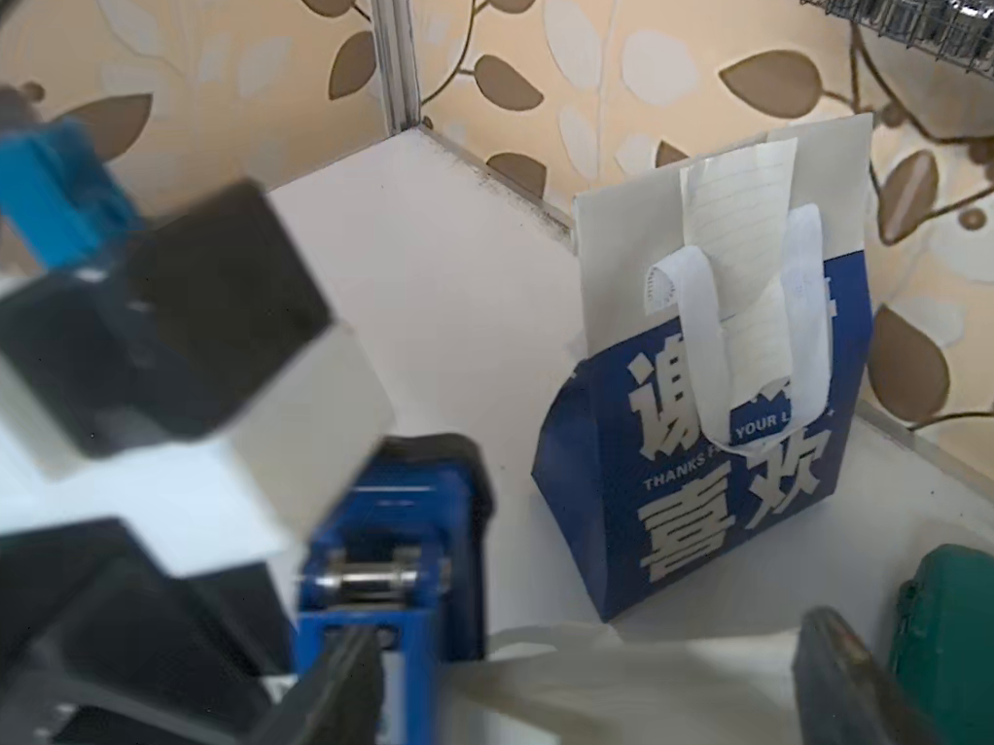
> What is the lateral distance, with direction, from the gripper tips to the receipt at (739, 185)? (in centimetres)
About 8.0 cm to the right, I think.
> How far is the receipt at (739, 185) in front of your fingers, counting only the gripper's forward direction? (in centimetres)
Something like 25.8 cm.
